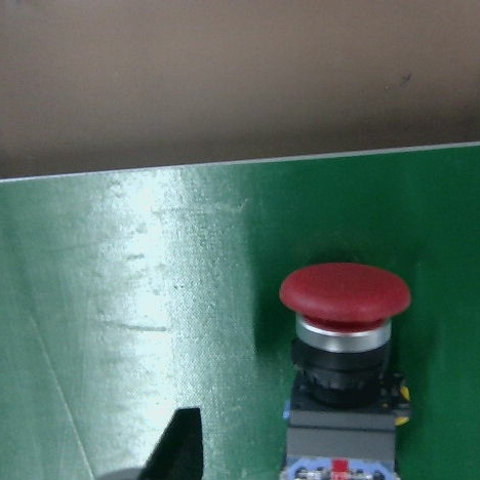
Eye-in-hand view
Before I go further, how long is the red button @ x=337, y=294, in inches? 1.6
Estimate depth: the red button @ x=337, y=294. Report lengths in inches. 5.8
